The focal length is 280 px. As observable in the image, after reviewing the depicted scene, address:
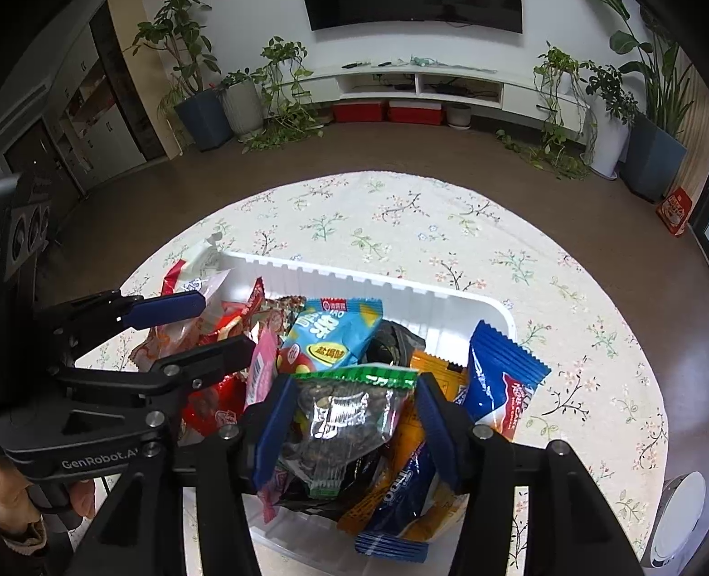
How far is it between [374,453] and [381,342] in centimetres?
6.0

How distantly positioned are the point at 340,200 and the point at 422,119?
1.582 m

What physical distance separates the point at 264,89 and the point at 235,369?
1.901 meters

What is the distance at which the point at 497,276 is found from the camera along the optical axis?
0.213 m

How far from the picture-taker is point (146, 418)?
0.060 m

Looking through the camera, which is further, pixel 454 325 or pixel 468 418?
pixel 454 325

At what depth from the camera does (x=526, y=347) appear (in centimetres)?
17.2

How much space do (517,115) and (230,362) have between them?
198.6cm

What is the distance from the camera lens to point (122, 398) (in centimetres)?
6.2

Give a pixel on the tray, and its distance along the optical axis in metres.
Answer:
(353,275), 0.197 metres

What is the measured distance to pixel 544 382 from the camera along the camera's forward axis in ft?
0.504

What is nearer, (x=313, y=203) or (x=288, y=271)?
(x=288, y=271)

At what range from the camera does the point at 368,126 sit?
1563 mm

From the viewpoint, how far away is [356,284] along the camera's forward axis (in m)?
0.198

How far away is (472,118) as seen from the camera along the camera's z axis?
1.437m

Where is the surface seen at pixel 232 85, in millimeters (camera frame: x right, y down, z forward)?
(-818, -1395, 1383)

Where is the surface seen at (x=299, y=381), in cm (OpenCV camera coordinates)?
(-2.3, 3.9, 10.9)

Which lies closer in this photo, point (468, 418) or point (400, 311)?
point (468, 418)

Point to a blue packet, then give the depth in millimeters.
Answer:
(503,379), 108 millimeters
